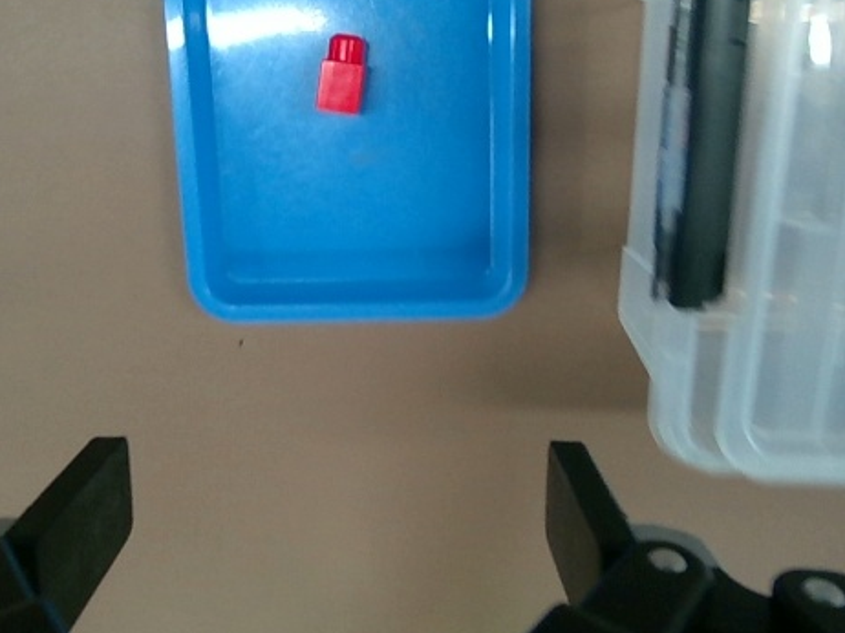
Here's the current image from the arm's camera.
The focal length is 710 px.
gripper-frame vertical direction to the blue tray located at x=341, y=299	down
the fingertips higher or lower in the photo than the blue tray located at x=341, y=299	lower
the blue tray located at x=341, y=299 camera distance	57 centimetres
